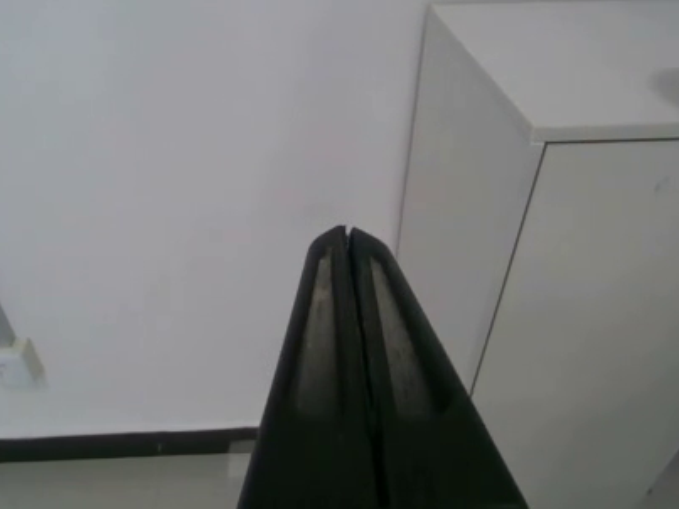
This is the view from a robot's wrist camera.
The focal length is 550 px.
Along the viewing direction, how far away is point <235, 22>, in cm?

49.8 cm.

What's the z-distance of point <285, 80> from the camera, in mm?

535 mm.

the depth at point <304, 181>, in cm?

60.2 cm.

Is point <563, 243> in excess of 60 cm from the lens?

Nope.

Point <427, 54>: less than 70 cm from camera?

Yep.

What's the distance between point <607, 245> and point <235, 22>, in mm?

360 mm.

